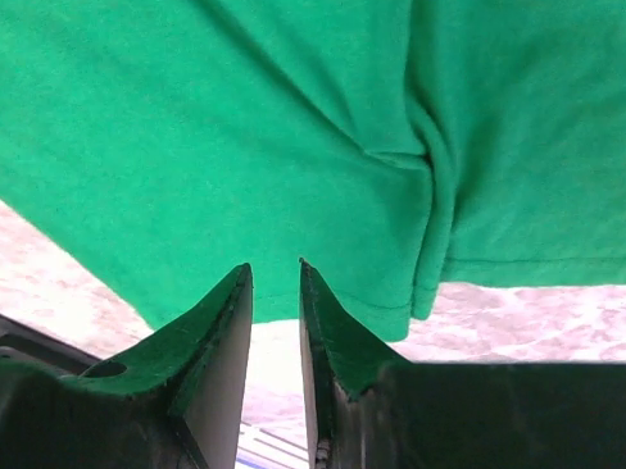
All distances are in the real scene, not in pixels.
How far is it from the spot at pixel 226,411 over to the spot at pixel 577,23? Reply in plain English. The straight-line distance between the spot at pixel 226,411 and the spot at pixel 577,23 is 0.148 m.
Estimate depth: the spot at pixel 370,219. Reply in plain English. The photo places the spot at pixel 370,219 at a depth of 0.221 m.
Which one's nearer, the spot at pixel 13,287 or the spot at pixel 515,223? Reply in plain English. Of the spot at pixel 515,223 and the spot at pixel 13,287, the one nearer the lens is the spot at pixel 515,223.
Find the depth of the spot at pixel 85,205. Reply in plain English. The spot at pixel 85,205 lies at roughly 0.221 m from the camera.
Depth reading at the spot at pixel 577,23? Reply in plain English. The camera is separated from the spot at pixel 577,23 by 0.151 m.
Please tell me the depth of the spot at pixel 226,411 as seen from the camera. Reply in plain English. The camera is separated from the spot at pixel 226,411 by 0.119 m.
